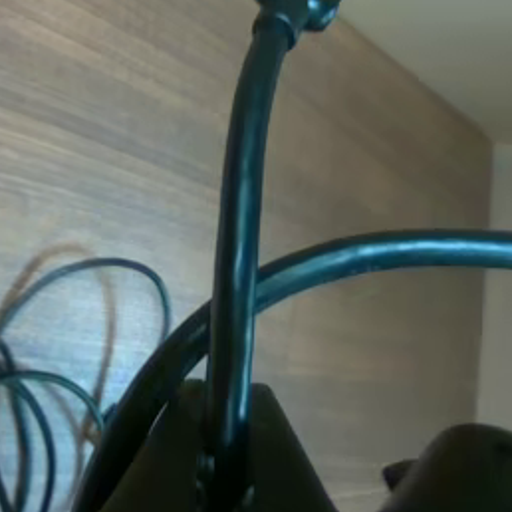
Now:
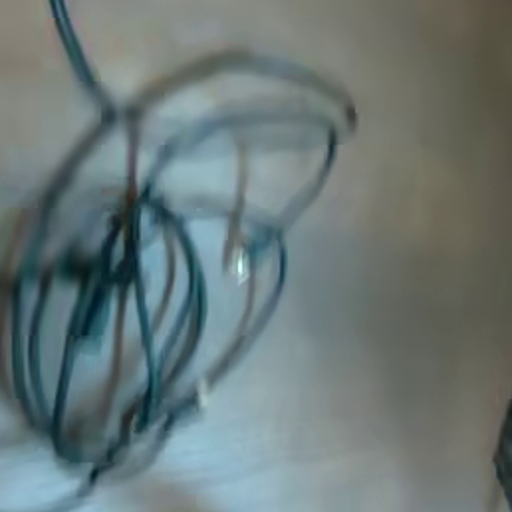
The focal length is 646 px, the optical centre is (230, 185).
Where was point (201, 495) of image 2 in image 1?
out of view
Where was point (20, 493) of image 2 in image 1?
out of view
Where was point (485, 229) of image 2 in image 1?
[377, 358]
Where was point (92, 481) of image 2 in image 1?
out of view
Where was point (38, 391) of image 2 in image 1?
out of view
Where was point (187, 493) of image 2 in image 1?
out of view
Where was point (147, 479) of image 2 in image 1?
out of view
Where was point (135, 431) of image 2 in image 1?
out of view
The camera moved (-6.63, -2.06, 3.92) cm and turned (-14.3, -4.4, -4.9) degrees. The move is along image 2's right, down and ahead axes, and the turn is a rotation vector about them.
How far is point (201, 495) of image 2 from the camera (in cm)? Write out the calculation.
Match in image 1: out of view, so can't triangulate
Estimated depth ≈ 49.0 cm
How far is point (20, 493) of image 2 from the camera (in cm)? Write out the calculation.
Match in image 1: out of view, so can't triangulate
Estimated depth ≈ 38.0 cm
